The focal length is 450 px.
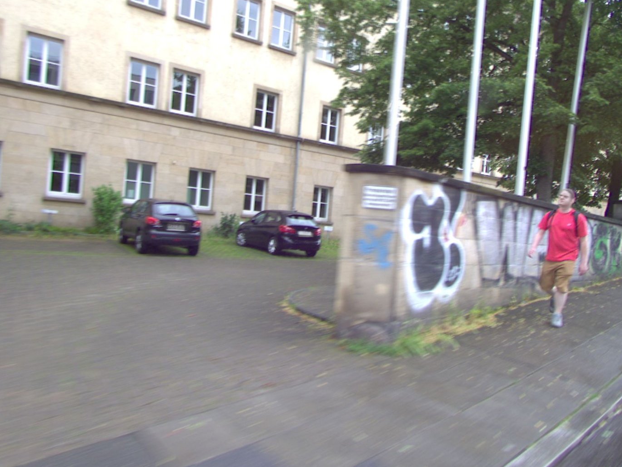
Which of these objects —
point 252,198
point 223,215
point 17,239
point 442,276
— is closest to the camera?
point 442,276

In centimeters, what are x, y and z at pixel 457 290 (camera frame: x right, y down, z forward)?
(183, 68, 574)

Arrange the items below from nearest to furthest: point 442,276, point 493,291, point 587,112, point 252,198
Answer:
point 442,276 → point 493,291 → point 587,112 → point 252,198

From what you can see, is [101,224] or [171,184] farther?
[171,184]

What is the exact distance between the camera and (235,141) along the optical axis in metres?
19.9

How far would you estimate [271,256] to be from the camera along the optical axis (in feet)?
48.8

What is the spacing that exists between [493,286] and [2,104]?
54.5ft

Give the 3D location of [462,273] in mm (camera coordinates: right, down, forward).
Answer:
(1910, 481, 5801)

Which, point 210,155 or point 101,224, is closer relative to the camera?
point 101,224

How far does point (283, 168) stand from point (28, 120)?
10438 millimetres

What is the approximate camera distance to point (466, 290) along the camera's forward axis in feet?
19.4

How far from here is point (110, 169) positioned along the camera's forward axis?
17.2 metres

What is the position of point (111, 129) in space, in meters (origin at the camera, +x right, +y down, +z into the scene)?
(-7.73, -3.86, 17.06)

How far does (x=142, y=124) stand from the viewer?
17.7 meters

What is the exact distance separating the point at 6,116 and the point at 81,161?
2.74m

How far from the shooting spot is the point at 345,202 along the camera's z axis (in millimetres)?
5048

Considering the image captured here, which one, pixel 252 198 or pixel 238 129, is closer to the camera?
pixel 238 129

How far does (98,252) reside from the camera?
12074 mm

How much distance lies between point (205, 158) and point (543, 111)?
13337 millimetres

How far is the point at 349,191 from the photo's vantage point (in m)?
5.13

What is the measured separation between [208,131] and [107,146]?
4.13 meters

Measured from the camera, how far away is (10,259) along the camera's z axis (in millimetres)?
9437

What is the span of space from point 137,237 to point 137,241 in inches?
6.1
